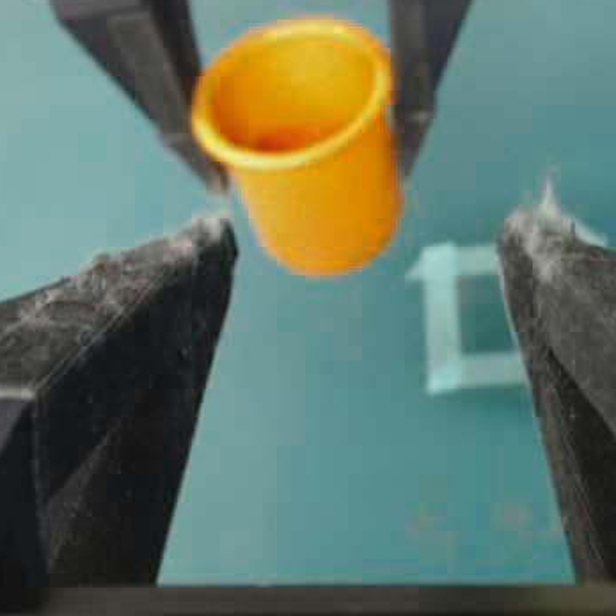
In this image, is the round orange-yellow plastic cup located at (290,105) narrower than 3.7cm? No
What's the overall length of the round orange-yellow plastic cup located at (290,105), in centimeters? 7.7cm
